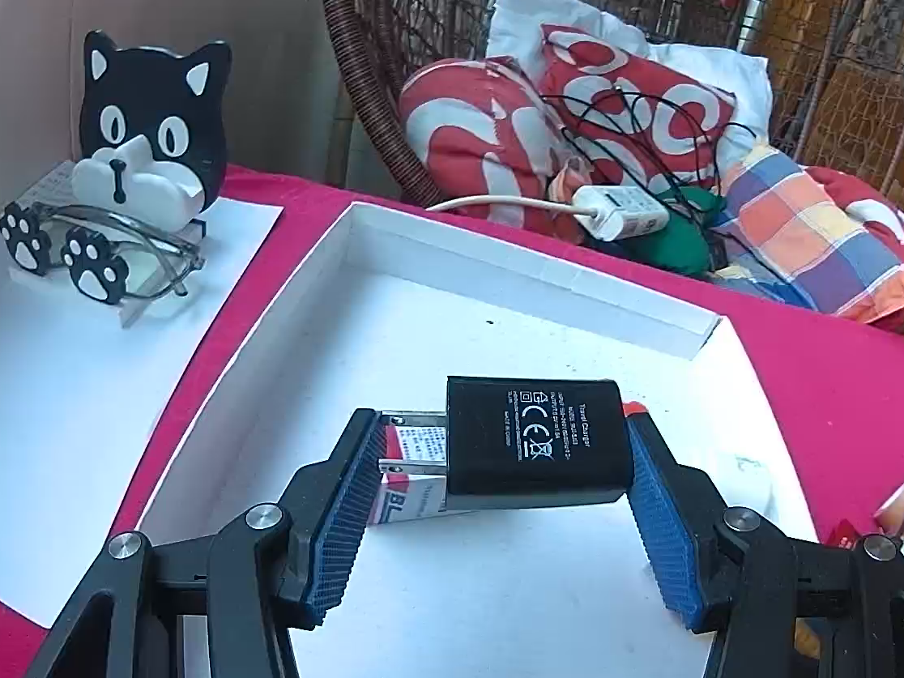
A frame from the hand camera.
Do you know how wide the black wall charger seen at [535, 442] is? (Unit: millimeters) Around 41 mm.
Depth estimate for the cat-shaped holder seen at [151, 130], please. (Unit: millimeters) Around 231 mm.
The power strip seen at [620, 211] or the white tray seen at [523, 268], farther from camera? The power strip.
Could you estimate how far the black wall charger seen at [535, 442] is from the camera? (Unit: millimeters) Around 106 mm.
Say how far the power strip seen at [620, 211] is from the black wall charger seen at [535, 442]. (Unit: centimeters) Around 36.4 cm.
